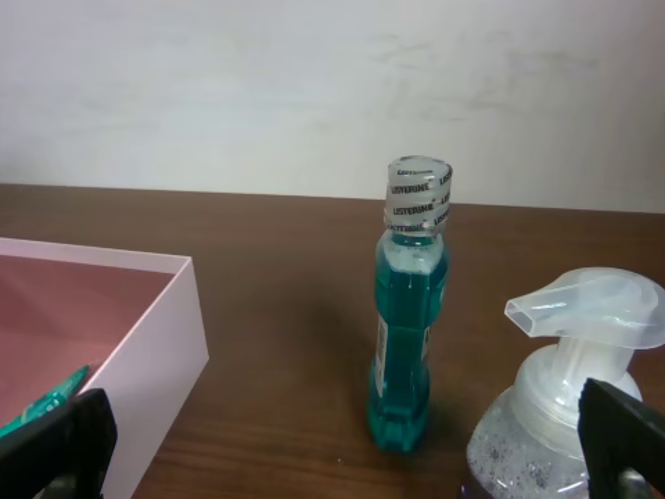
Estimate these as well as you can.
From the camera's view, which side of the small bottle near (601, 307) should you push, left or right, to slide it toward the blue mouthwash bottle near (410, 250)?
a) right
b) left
a
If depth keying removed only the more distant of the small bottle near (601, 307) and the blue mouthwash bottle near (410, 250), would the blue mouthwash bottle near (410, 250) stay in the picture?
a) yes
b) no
b
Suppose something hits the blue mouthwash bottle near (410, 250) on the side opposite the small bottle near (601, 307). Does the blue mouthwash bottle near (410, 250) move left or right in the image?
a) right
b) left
a
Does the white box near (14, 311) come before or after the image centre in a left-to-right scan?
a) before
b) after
a
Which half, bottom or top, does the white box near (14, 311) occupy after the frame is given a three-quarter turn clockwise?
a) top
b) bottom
b
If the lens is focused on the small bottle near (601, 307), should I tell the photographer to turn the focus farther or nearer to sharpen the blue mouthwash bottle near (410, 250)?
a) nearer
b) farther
b
